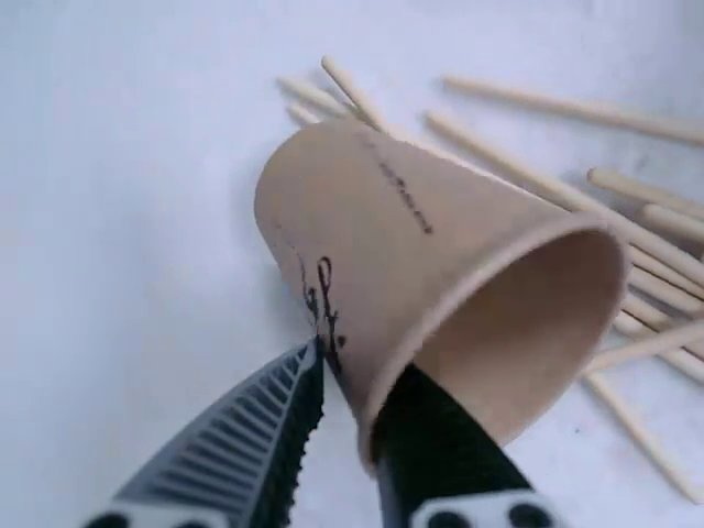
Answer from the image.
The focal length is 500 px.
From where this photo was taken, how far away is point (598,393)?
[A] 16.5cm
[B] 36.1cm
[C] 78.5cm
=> [A]
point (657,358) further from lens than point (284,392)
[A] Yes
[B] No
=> [A]
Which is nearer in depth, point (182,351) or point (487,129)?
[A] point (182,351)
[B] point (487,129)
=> [B]
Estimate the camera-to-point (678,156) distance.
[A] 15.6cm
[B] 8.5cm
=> [A]
